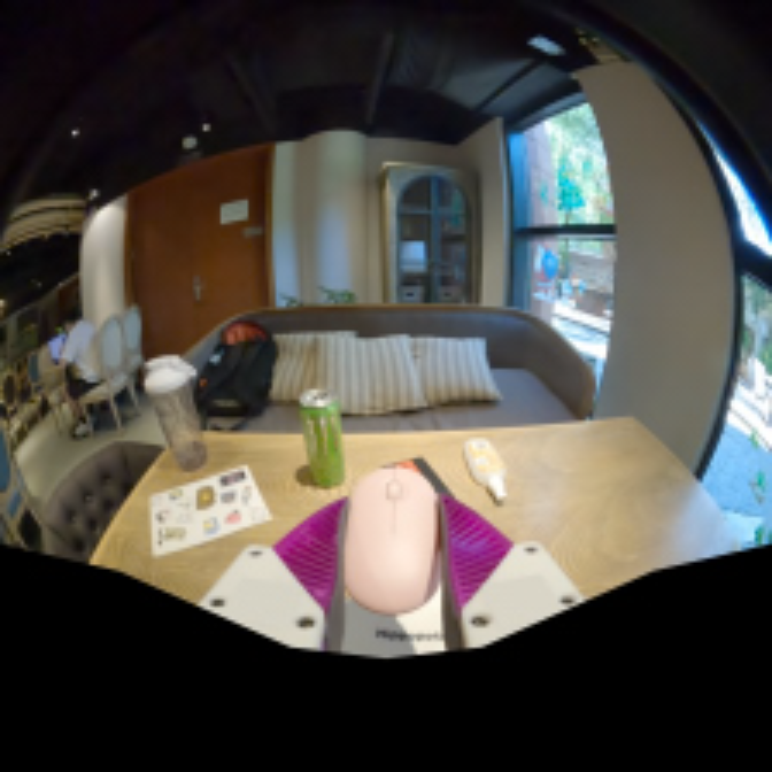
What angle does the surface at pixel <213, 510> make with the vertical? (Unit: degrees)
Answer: 89
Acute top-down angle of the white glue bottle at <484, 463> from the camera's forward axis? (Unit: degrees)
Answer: 10
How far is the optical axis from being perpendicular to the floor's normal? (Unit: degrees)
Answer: 24
